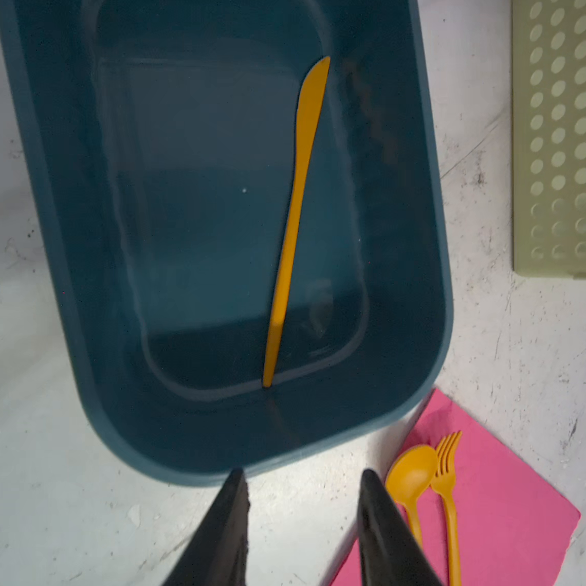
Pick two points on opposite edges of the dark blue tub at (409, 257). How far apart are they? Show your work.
Physical size ≈ 16.4 cm
Edge pixels: (44, 245), (441, 191)
Apparent size = √((441 - 44)² + (245 - 191)²) = 401 px
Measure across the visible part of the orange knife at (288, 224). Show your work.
Physical size ≈ 17.7 cm
Edge pixels: (263, 373), (317, 63)
Apparent size = √((317 - 263)² + (373 - 63)²) = 315 px
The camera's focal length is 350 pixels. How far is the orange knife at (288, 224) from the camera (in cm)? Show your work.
Distance from the camera = focal length × physical size / apparent size = 350 × 17.7 / 315 = 19.7 cm
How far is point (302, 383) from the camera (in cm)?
20.4
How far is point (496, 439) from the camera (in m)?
0.268
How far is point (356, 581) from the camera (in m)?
0.229
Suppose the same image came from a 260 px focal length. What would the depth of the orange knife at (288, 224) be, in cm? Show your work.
Distance from the camera = focal length × physical size / apparent size = 260 × 17.7 / 315 = 14.6 cm
